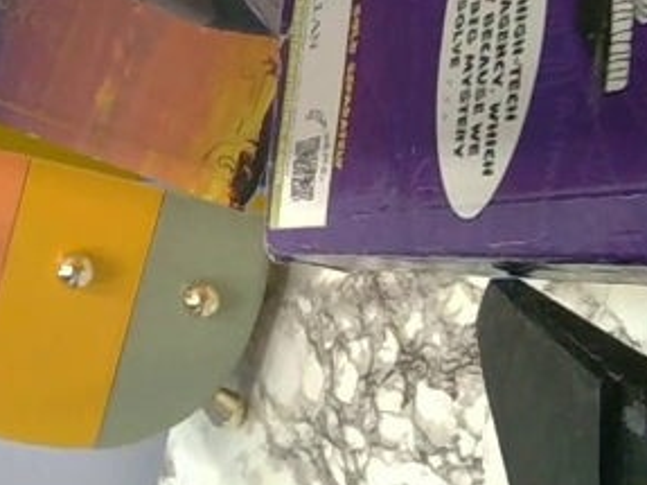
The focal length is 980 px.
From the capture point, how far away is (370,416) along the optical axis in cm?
49.1

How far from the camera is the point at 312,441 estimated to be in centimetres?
54.7

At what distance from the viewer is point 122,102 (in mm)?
245

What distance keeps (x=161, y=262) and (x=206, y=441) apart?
18.4 centimetres

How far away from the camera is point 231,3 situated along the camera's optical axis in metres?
0.236

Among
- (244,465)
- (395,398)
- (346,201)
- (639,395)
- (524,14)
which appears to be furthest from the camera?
(244,465)

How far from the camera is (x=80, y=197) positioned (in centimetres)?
55.5

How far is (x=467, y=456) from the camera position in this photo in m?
0.410

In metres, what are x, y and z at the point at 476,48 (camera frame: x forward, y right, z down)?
(0.133, 0.021, -0.026)

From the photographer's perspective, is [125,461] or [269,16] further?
[125,461]

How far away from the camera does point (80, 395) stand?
58.7 cm

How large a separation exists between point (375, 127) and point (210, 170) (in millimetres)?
99

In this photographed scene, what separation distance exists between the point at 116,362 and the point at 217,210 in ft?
0.359

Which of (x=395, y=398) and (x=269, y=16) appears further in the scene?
(x=395, y=398)

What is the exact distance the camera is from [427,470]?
437 millimetres

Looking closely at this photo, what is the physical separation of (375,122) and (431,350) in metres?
0.307

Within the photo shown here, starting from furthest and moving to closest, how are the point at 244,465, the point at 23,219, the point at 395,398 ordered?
the point at 244,465
the point at 23,219
the point at 395,398

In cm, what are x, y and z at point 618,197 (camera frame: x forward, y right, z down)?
(10.5, 3.1, -0.5)

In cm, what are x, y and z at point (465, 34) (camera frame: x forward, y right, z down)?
(13.5, 1.9, -2.9)

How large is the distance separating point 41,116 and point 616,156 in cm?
17.6

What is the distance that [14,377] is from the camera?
1.869ft

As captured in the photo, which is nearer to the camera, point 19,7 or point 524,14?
point 524,14

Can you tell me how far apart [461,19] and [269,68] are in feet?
0.358
